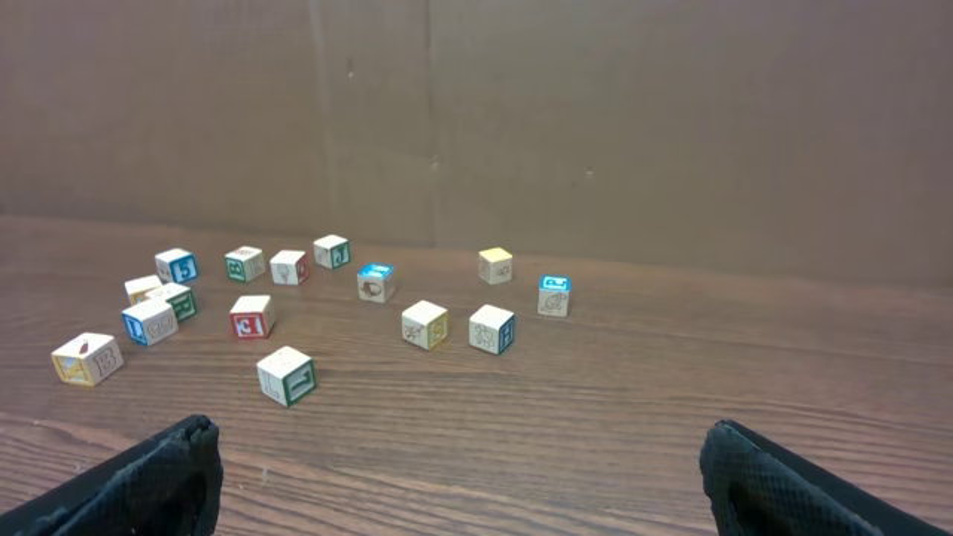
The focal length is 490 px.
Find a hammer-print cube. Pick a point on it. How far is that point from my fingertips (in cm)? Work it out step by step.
Where the fingertips would meet: at (471, 443), depth ≈ 9.5 cm
Hammer-print cube: at (253, 317), depth ≈ 44.5 cm
Forward = object depth − fingertip depth = 44.5 − 9.5 = 35.0 cm
Right of the fingertips ≈ -20.1 cm
Down from the fingertips ≈ 1.3 cm
Total distance = √(forward² + right² + down²) = √(35.0² + (-20.1)² + 1.3²) = 40.4 cm
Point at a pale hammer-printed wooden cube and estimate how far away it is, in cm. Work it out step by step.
Position in the image: (87, 358)
Opposite edges: (74, 338), (100, 379)
Size in the image = √((100 − 74)² + (379 − 338)²) = 49 px
True size ≈ 4.1 cm
Distance = focal length × true size ÷ size in the image = 490 × 4.1 ÷ 49 = 41.0 cm
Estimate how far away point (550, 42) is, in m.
0.53
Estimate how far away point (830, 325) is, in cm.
48.2
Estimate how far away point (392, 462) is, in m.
0.32
